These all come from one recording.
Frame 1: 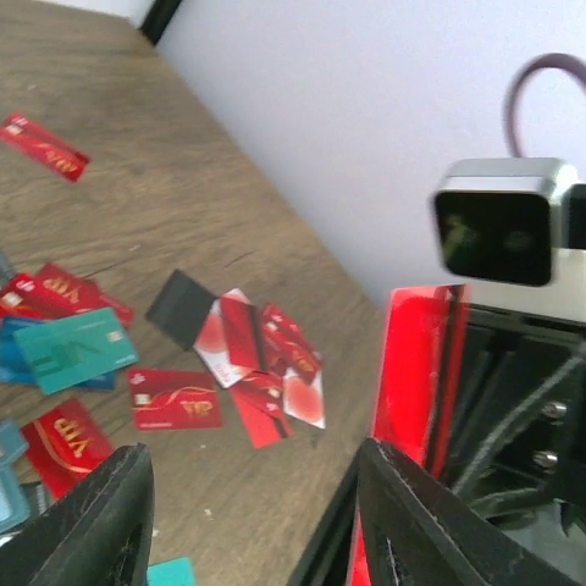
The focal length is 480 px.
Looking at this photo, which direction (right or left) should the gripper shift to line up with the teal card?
left

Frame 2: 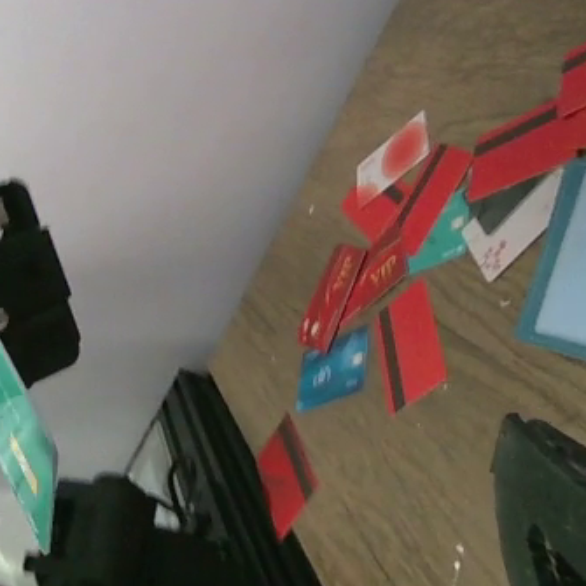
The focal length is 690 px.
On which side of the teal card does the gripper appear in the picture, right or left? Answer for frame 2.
right

